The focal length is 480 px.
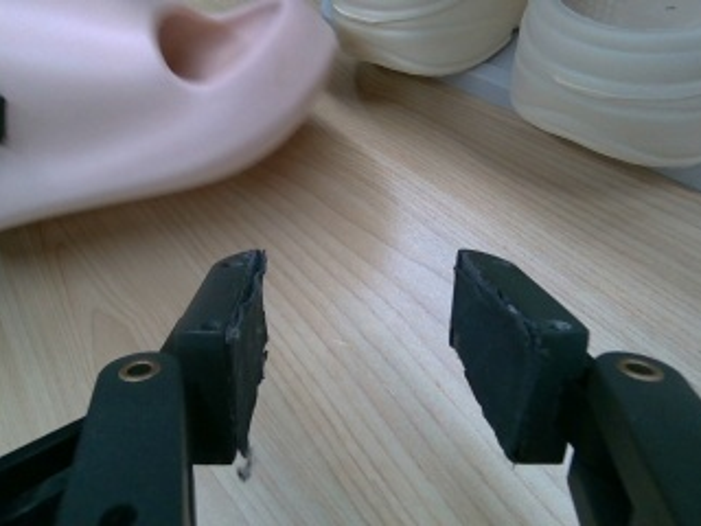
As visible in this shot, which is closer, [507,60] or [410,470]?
[410,470]

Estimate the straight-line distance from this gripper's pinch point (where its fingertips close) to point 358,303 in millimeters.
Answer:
83

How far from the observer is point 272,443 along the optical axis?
0.579 feet

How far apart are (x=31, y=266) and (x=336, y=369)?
192 mm

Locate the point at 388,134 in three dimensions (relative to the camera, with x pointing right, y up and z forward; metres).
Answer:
(0.018, 0.062, 0.233)

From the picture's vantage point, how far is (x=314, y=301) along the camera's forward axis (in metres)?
0.200

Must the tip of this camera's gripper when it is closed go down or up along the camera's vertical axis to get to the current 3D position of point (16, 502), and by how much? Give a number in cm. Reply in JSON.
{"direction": "down", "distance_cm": 2.3}

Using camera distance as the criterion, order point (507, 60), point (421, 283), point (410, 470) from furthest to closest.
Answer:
point (507, 60) > point (421, 283) > point (410, 470)

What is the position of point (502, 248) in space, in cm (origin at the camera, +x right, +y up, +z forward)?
(5.9, 0.6, 19.0)

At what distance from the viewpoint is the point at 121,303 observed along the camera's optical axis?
227mm

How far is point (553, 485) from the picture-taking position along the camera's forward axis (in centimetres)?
14.9

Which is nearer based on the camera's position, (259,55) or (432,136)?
(259,55)

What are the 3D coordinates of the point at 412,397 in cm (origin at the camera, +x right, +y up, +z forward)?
(2.2, -4.8, 17.2)

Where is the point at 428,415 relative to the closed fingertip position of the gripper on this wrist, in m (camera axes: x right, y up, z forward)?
(0.025, -0.047, 0.055)

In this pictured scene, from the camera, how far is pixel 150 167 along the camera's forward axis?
186 millimetres

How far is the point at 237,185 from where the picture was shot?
0.797 ft

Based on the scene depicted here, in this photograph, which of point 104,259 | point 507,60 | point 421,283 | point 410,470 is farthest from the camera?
point 104,259

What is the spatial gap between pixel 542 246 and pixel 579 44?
71 millimetres

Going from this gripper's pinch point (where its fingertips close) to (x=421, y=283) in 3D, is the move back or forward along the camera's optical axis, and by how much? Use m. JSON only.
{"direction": "forward", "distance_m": 0.079}

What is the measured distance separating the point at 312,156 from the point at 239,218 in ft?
0.156

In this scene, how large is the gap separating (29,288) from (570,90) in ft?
0.890

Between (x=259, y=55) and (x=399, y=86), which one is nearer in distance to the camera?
(x=259, y=55)

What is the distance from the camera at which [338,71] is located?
264mm

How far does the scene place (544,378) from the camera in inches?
2.86

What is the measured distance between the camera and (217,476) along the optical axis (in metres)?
0.175

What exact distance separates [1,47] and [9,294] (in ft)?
0.483
